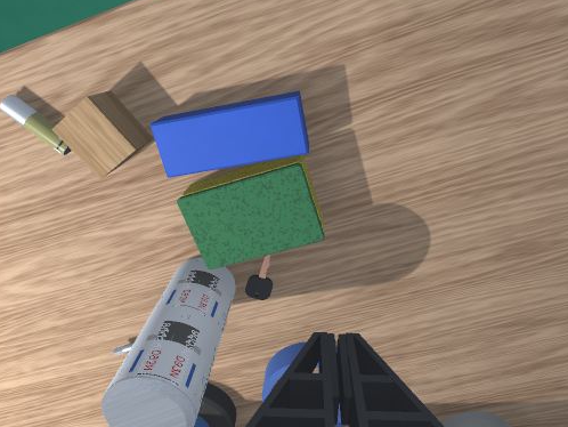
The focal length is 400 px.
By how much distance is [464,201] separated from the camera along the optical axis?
0.301m

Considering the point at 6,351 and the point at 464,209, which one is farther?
the point at 6,351

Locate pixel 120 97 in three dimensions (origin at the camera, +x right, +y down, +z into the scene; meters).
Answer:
(-0.116, -0.083, 0.287)

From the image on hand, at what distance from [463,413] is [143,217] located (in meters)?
0.356

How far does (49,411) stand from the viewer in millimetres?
425

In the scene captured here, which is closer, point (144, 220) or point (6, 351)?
point (144, 220)

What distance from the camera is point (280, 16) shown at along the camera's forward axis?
0.845ft

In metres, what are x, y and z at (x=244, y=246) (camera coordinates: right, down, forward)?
(-0.028, 0.023, 0.289)

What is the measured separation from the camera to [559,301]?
0.331 metres

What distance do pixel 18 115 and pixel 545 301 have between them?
43.5cm

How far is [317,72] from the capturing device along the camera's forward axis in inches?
10.63

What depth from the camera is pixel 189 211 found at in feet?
0.922

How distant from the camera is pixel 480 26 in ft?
0.824

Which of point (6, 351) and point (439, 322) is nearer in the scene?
point (439, 322)

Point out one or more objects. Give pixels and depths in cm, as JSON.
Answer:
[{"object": "battery", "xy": [33, 122], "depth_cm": 28.5}, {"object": "sponge", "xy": [253, 211], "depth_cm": 27.8}, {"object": "key", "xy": [260, 282], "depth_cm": 33.9}, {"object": "block", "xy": [232, 135], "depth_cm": 26.1}, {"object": "can", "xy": [171, 359], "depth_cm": 23.2}]

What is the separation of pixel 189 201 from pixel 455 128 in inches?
7.67

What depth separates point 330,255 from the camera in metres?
0.328

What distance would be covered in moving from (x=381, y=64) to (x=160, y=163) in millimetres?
176
